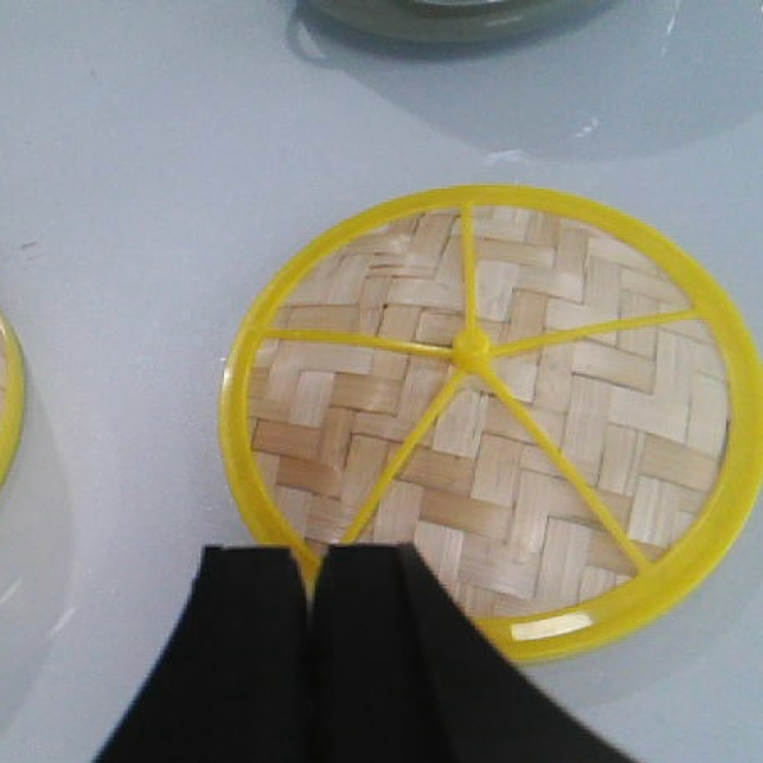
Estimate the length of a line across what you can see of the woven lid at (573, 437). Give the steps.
Actual span ~ 21.7 cm
Edges: (253, 310), (749, 507)
Span in pixels = sqrt((749 - 253)**2 + (507 - 310)**2) = 534 px
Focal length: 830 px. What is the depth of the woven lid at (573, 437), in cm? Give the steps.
Distance = focal length * actual span / span in pixels = 830 * 21.7 / 534 = 33.7 cm
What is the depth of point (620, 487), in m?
0.307
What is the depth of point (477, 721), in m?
0.078
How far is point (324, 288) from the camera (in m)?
0.378
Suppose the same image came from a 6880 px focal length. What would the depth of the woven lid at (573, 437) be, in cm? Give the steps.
Distance = focal length * actual span / span in pixels = 6880 * 21.7 / 534 = 279.6 cm
